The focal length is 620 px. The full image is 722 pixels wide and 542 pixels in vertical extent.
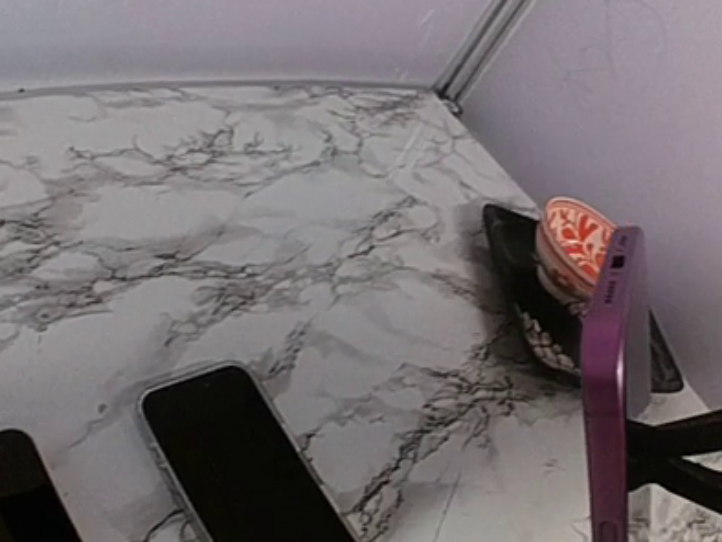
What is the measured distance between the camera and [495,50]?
30.46 inches

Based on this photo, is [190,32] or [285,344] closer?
[285,344]

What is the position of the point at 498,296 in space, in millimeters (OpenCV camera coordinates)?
(119, 22, 526)

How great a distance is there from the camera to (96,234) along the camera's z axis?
39.1 centimetres

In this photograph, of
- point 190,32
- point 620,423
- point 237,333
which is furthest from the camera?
point 190,32

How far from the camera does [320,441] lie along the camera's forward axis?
1.170 feet

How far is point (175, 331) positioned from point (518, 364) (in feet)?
0.87

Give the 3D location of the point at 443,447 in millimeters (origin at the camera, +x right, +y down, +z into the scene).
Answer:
(53, 115, 392)

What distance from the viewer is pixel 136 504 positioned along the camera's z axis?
0.937ft

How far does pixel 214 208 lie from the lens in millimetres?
454

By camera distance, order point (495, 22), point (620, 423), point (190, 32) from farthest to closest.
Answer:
1. point (495, 22)
2. point (190, 32)
3. point (620, 423)

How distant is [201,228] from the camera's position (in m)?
0.43

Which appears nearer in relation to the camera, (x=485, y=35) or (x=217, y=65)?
(x=217, y=65)

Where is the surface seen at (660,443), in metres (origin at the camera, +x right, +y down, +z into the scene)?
(0.094, 0.055, 0.175)

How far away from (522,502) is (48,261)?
34.5 cm

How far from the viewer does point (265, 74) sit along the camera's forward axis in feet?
2.07

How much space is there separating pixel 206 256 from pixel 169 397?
12.3cm

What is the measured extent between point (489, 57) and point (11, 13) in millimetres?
581

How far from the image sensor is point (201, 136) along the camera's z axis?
506 mm

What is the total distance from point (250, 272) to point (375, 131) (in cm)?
26.7

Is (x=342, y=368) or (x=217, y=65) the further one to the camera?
(x=217, y=65)

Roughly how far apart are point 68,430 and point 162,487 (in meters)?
0.06

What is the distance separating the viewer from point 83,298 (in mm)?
354
